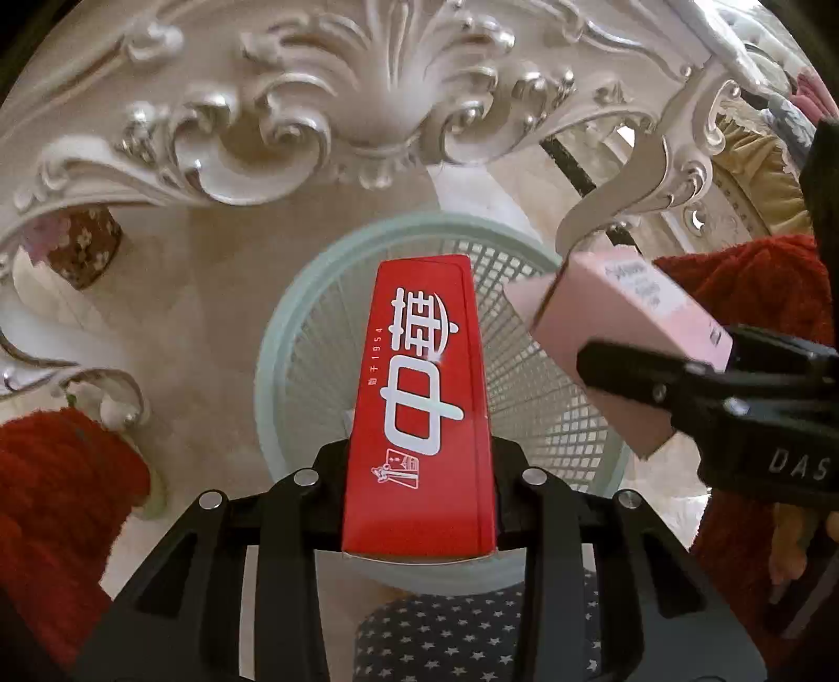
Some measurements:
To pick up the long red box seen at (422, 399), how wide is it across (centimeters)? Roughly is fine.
3 cm

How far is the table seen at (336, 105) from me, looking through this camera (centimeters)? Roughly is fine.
11 cm

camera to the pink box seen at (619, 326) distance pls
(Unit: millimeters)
96 mm

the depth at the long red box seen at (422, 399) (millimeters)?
81 mm

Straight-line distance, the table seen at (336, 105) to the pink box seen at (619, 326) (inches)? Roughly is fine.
6 in

